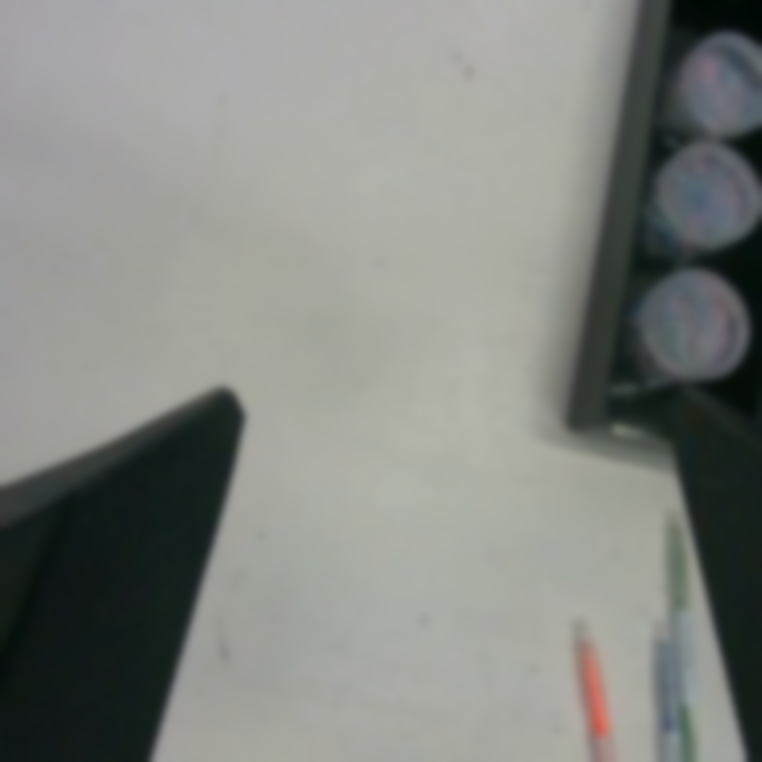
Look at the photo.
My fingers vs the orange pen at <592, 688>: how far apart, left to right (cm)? right 6
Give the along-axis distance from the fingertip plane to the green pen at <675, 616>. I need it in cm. 6
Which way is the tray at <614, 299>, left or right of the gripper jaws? right
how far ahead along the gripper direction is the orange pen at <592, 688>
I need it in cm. 3
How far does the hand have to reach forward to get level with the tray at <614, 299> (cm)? 18
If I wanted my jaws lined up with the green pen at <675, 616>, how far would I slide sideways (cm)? right 11
